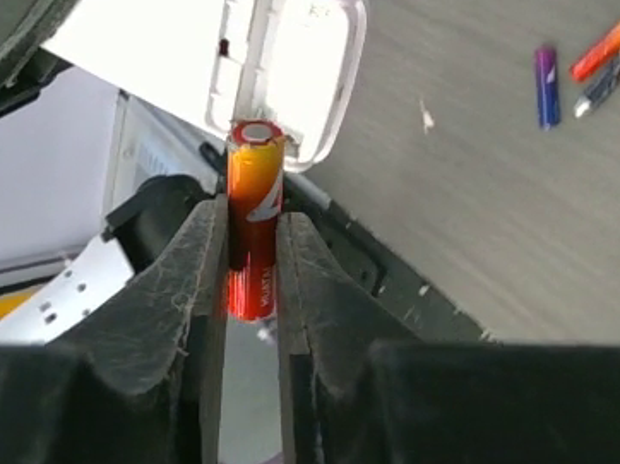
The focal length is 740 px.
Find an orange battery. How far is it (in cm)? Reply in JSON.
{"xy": [256, 139], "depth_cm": 13.4}
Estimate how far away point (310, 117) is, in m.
0.192
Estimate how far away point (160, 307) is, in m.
0.092
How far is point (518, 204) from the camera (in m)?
0.437
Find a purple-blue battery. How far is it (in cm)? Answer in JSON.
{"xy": [548, 100], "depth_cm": 40.7}
